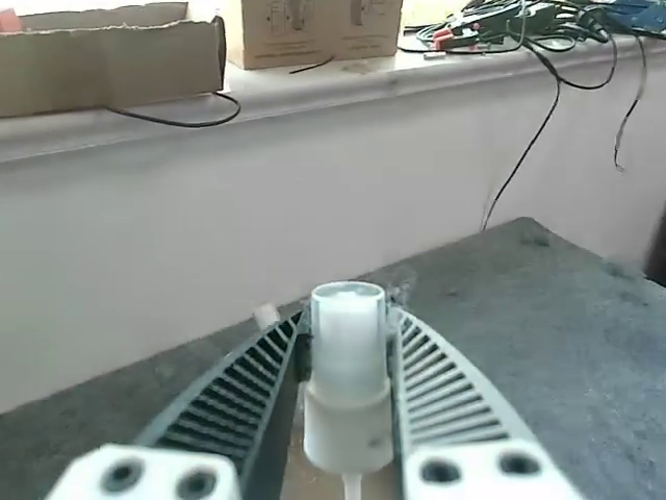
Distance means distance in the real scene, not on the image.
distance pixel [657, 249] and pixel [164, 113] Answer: 1155 millimeters
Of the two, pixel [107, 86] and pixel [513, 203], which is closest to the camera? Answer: pixel [107, 86]
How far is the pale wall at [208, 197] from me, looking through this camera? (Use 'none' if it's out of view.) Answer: 466 millimeters
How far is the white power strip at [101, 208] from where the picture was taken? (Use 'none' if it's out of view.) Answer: none
